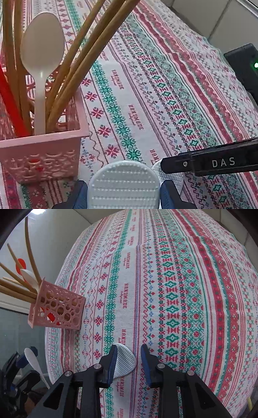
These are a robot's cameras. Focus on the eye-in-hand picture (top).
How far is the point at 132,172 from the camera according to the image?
0.402 feet

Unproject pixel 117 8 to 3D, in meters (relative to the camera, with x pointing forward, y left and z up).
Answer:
(0.116, 0.007, 0.059)

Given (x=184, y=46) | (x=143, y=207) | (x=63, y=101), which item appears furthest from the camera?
(x=184, y=46)

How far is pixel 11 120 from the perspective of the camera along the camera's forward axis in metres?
0.154

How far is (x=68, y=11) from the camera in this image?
439 mm

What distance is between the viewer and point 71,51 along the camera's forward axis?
0.538 ft

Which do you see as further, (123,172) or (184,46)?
(184,46)

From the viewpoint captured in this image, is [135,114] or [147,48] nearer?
[135,114]

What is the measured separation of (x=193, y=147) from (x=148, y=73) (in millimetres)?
144

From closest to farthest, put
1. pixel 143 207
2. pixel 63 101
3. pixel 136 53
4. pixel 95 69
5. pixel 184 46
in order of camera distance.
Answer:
pixel 143 207, pixel 63 101, pixel 95 69, pixel 136 53, pixel 184 46

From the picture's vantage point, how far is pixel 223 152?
0.472ft

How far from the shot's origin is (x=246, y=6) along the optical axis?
732 millimetres

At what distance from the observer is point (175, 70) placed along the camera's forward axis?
370 mm

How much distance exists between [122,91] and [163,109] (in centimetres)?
6.6

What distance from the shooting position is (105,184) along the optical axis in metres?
0.121

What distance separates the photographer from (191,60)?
40.7 cm

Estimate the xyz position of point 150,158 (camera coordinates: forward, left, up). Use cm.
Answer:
(24.9, -2.7, -6.7)

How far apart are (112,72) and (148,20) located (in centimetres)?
23.6

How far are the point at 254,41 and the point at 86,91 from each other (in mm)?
799

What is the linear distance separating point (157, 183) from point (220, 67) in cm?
37.5

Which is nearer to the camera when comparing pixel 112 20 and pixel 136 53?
pixel 112 20

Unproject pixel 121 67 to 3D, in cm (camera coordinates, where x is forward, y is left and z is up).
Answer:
(33.7, 1.2, 6.1)

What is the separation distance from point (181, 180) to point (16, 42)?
9.09 inches
